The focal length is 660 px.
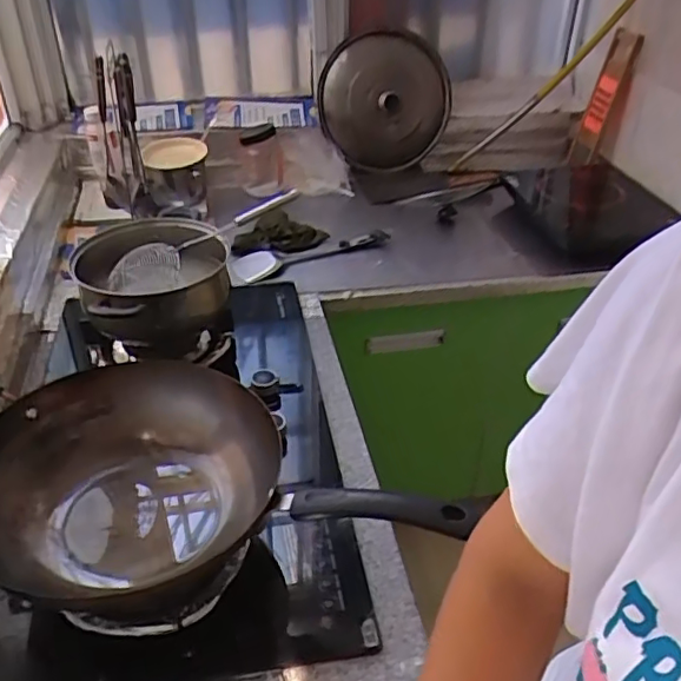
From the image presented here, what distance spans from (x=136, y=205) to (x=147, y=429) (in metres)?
0.62

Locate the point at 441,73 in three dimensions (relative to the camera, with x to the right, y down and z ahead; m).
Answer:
(0.243, -0.643, 1.587)

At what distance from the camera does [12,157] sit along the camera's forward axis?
1.41 meters

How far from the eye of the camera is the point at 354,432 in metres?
0.92

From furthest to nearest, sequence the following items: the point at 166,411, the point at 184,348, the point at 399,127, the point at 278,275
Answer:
the point at 399,127, the point at 278,275, the point at 184,348, the point at 166,411

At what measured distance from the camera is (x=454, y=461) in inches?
60.38

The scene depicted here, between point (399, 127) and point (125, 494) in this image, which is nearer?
point (125, 494)

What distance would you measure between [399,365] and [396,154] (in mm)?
554

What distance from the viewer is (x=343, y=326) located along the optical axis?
1270 millimetres

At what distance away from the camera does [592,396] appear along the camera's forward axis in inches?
13.24

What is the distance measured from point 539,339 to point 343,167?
0.60 m

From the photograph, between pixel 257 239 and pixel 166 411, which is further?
pixel 257 239

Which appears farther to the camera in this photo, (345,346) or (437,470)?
(437,470)

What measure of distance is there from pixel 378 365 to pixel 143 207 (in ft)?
1.86

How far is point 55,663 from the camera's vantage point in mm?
636

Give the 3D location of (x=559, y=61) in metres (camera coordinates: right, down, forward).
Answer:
(0.558, -0.711, 1.681)

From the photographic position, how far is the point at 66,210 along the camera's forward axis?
1.52 metres

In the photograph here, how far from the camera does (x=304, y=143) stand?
1505 mm

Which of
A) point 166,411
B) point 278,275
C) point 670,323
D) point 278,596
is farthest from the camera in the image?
point 278,275

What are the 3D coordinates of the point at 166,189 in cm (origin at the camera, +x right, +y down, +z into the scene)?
(-35.7, -31.1, 135.2)

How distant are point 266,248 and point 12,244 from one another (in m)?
0.45

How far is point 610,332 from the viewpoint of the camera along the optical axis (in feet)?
1.09

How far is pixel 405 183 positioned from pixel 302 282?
20.64 inches
